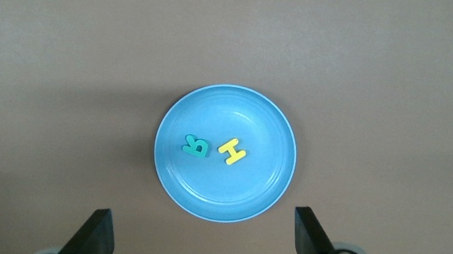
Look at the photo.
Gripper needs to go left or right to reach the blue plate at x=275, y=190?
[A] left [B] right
B
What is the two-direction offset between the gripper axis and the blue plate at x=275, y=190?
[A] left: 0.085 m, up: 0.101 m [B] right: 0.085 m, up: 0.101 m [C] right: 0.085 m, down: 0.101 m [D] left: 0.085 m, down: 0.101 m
C
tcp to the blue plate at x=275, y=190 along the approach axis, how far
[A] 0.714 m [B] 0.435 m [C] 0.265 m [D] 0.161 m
C
